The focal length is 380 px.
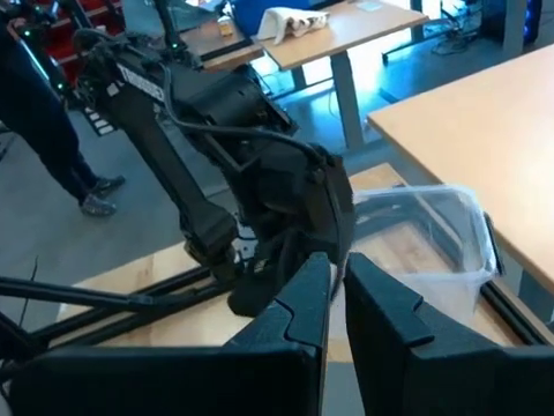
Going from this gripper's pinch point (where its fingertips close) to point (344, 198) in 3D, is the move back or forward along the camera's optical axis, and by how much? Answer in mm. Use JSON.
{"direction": "forward", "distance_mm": 235}

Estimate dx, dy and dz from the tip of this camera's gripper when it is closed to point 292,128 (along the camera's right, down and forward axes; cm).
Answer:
(-0.3, -9.3, 24.8)

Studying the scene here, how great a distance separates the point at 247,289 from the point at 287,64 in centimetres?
155.2

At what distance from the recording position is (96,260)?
237.8 centimetres

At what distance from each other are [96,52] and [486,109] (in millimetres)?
795

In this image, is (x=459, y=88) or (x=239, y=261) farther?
(x=459, y=88)

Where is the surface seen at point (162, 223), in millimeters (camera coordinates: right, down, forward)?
(-731, 100, 2485)

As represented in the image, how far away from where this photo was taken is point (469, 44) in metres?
3.291

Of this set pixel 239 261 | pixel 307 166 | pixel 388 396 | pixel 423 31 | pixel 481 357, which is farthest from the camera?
pixel 423 31

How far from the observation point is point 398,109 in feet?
3.105

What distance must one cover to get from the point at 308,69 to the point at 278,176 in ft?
11.118

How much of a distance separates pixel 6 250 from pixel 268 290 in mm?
3046

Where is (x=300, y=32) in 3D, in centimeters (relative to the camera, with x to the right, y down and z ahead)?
(13.1, -93.7, 199.9)

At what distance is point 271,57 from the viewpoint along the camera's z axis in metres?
1.894

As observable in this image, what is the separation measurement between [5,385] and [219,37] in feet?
6.514

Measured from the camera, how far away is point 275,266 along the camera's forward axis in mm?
400

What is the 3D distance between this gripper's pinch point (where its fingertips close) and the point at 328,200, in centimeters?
22.3

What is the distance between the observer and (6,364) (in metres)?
0.700

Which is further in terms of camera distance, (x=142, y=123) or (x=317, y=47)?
(x=317, y=47)

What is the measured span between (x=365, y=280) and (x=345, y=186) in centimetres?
26.2

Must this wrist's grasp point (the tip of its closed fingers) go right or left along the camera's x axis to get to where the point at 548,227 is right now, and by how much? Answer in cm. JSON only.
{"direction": "right", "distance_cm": 40.3}

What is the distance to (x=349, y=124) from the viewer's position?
228.2cm

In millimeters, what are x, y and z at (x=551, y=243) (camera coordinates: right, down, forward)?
(409, 53, 526)

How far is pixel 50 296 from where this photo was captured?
612 mm

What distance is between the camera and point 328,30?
1970 millimetres

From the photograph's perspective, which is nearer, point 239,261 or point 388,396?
point 388,396

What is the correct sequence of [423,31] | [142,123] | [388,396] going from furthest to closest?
[423,31] > [142,123] > [388,396]
